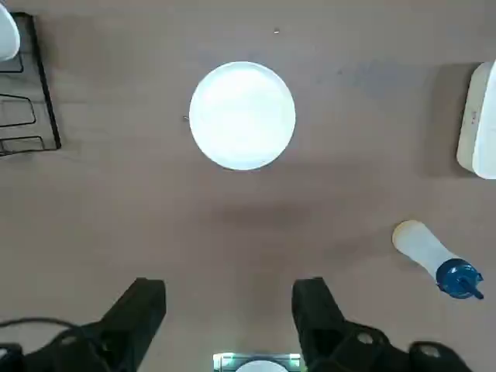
**Please work out how wide the white IKEA plate at <242, 115> is. Report lengths in meters. No need to be exact. Answer in a sentence.**
My estimate is 0.19m.

**what is distance between the blue cap at <459, 278> and the bottle at <427, 250>
Report lengths in meters. No need to be exact. Tell me briefly.**
0.07m

